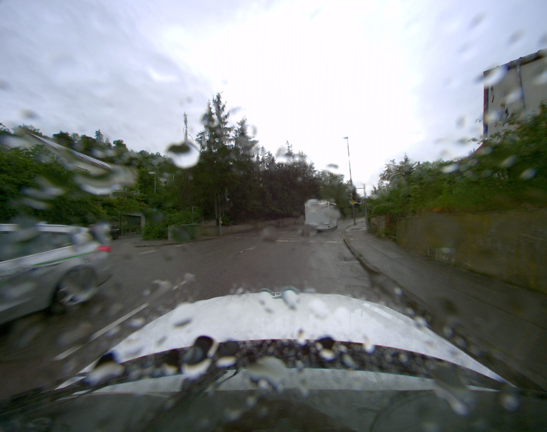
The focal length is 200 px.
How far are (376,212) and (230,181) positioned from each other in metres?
12.4

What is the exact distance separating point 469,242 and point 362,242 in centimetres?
536

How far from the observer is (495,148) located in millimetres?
4507

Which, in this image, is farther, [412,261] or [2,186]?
[2,186]

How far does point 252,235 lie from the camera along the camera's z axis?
16936 mm

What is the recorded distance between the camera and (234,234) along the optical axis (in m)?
17.8

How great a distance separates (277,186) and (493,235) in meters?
25.2

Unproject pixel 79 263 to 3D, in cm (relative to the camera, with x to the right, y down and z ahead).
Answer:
(-339, 82, 350)

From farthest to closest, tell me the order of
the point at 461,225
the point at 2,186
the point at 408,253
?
the point at 2,186 > the point at 408,253 > the point at 461,225

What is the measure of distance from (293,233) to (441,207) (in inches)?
492

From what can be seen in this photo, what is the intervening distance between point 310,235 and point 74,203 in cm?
2439

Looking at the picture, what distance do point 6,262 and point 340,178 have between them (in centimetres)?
5132

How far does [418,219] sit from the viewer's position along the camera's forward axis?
279 inches

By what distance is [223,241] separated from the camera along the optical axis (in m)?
12.9

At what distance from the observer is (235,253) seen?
8.76 metres

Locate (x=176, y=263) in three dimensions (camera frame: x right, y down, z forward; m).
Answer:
(-3.38, 1.61, 6.85)

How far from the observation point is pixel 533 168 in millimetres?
4179

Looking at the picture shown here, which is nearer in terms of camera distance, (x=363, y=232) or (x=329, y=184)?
(x=363, y=232)

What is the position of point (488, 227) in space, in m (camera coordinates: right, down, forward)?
(4.51, 0.26, 4.37)

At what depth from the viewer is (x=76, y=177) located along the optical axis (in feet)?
76.4

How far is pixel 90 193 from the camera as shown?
24.2 m

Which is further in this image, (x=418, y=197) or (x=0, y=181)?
(x=0, y=181)

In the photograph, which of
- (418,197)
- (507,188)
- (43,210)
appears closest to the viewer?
(507,188)
